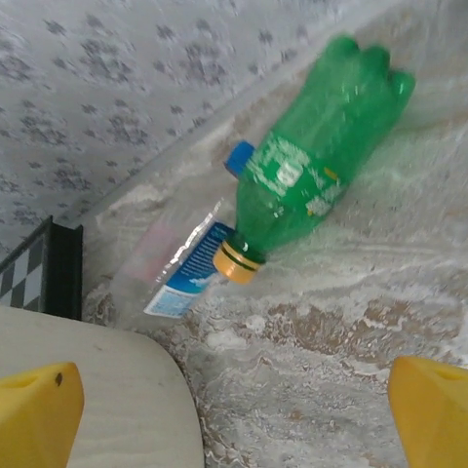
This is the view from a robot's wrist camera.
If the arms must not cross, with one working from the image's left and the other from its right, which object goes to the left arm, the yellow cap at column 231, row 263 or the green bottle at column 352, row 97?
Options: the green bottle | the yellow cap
the yellow cap

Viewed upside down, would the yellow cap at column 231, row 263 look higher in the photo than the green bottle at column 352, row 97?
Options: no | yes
yes

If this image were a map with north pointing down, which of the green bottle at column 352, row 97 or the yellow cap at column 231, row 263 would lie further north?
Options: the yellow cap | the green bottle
the yellow cap

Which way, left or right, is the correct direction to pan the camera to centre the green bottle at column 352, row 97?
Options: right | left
right

